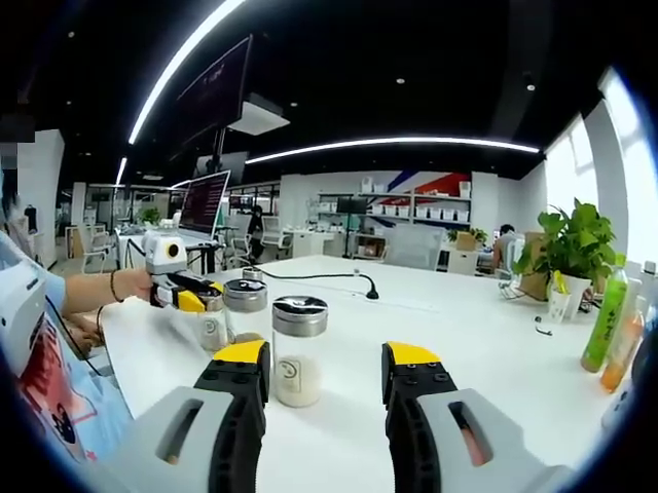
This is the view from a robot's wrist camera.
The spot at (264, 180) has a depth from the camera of 5.655 m.
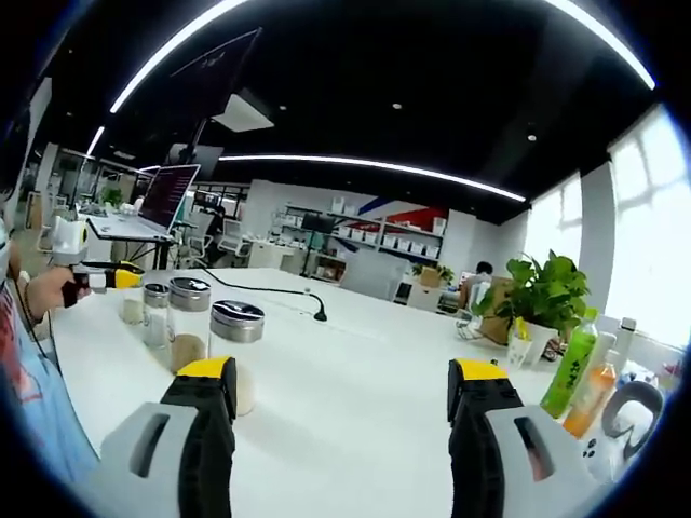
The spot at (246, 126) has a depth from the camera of 2.939 m.
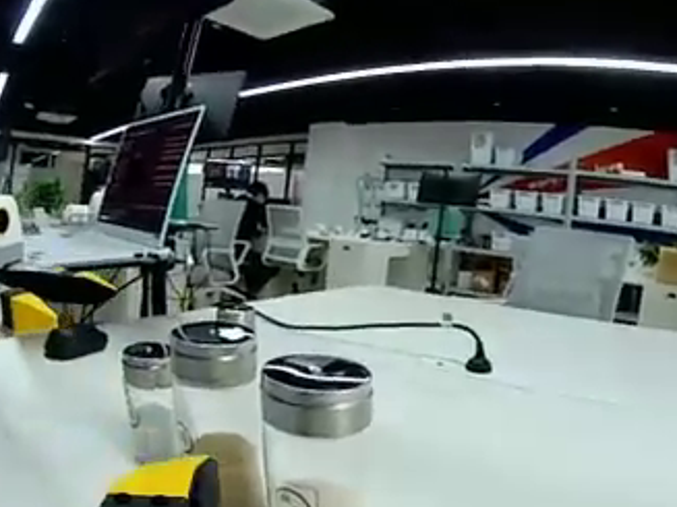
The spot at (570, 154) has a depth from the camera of 4.456 m.
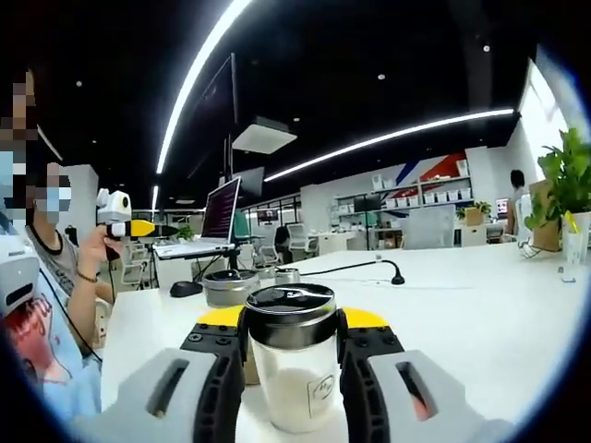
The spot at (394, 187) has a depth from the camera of 4.612 m.
